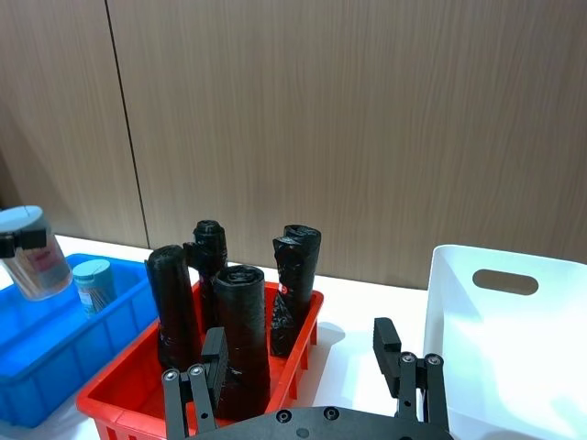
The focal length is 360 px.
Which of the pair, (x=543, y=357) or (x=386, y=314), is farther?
(x=386, y=314)

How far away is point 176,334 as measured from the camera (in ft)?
1.275

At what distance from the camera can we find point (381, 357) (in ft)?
0.490

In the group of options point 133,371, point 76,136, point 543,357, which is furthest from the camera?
point 76,136

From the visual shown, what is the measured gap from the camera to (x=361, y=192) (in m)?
0.581

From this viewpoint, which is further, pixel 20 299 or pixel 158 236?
pixel 158 236

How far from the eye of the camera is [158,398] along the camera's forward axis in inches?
15.88

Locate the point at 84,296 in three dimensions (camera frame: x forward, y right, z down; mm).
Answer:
(507, -293, 108)

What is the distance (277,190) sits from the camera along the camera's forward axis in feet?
2.054

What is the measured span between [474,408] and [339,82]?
0.452m

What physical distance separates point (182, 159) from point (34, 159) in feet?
1.215

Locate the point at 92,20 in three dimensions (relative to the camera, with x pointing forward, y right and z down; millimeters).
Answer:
(618, -345, -346)

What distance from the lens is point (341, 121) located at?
21.70 inches

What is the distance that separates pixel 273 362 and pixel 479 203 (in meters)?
0.370

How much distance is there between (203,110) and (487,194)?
1.547 ft

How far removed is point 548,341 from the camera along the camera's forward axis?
46.7 cm

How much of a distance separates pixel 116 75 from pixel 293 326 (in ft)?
1.773

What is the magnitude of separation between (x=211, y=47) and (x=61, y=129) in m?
0.378

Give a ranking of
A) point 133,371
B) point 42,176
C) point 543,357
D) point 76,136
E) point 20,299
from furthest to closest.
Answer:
point 42,176, point 76,136, point 20,299, point 543,357, point 133,371

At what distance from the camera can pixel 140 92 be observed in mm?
642

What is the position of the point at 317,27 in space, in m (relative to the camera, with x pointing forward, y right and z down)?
(0.515, 0.037, -0.278)

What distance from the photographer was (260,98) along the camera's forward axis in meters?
0.579
